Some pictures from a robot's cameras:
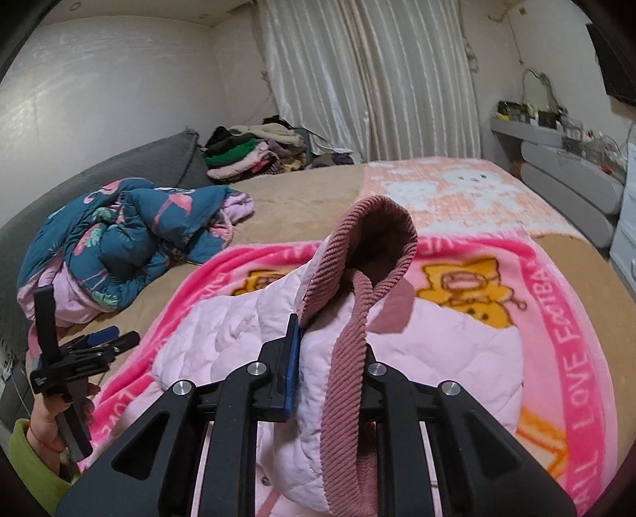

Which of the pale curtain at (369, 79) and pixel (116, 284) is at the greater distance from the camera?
The more distant is the pale curtain at (369, 79).

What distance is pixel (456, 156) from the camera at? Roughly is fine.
Its depth is about 2.1 metres.

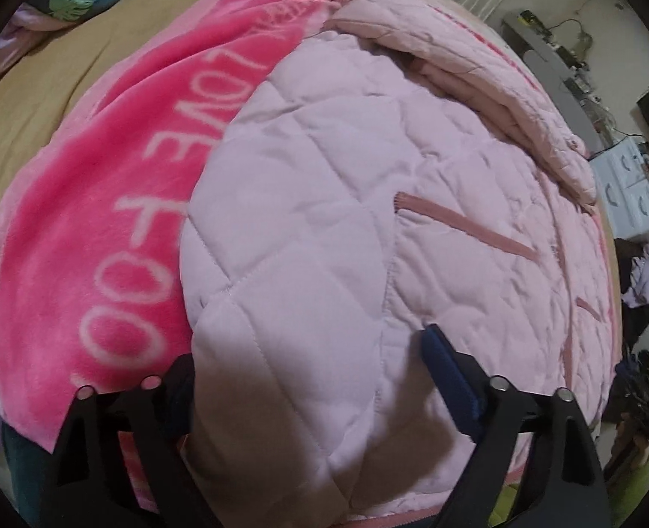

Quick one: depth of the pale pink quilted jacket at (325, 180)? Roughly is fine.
Depth: 0.1 metres.

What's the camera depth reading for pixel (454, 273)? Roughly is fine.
Looks like 0.1 metres.

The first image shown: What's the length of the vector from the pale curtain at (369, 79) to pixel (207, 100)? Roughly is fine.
1.7 metres

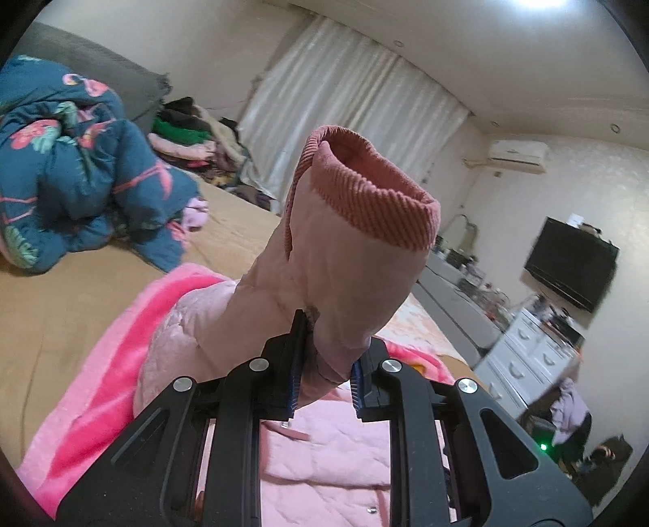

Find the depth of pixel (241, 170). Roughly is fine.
2.4 metres.

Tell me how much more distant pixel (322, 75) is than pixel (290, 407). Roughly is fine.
Looks like 2.0 metres.

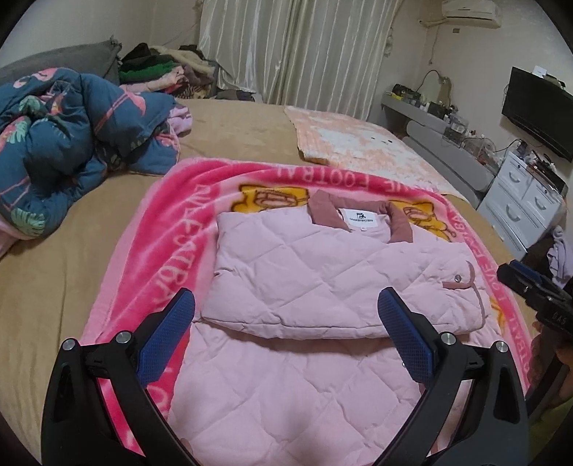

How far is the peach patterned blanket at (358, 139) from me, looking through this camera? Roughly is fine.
Maybe 1.0 metres.

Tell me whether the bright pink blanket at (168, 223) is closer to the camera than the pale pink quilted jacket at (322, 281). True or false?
false

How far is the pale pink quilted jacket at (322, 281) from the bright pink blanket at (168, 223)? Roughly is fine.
I get 0.3 metres.

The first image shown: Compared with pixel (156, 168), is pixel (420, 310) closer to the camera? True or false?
true

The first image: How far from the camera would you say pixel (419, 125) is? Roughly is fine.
Roughly 2.0 metres.

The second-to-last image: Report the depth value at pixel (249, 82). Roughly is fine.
About 2.1 metres from the camera.

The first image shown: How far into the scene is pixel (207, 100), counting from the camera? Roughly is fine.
Close to 2.1 metres.

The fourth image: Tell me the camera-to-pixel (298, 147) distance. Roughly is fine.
Around 0.8 metres.

